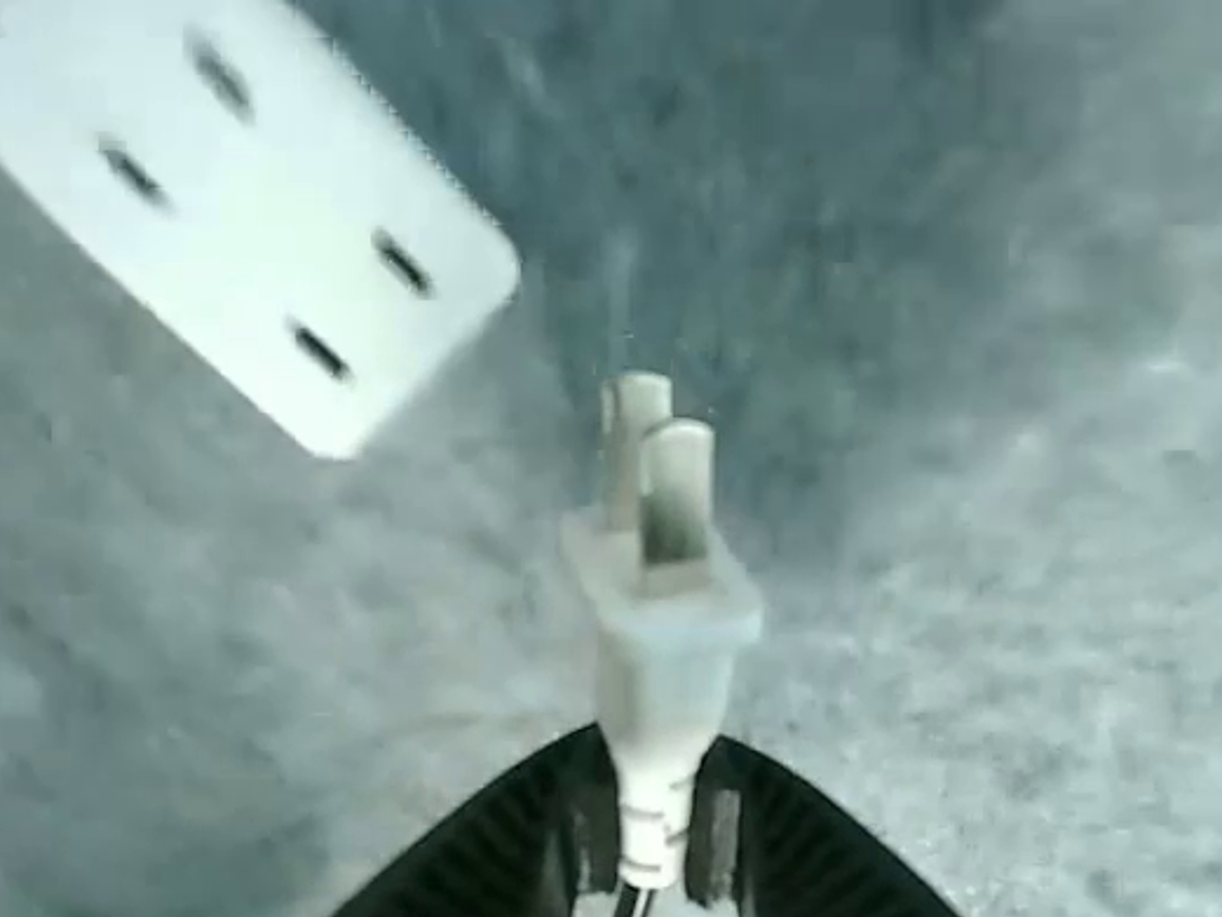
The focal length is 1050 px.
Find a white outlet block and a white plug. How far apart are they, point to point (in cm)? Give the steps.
White outlet block: pixel (205, 146), depth ≈ 9.7 cm
White plug: pixel (674, 599), depth ≈ 10.3 cm
Gap in the image plane ≈ 6.0 cm
Depth gap = 10.3 − 9.7 = 0.6 cm
Straight-line distance = √(gap in the image plane² + depth gap²) = √(6.0² + 0.6²) = 6.0 cm
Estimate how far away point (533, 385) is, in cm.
12.8
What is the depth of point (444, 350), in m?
0.109
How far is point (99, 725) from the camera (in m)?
0.142
